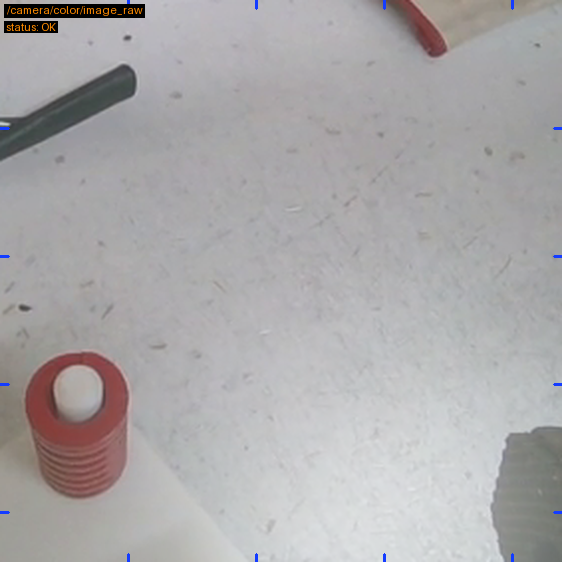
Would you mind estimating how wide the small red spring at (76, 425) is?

The breadth of the small red spring at (76, 425) is about 27 mm.

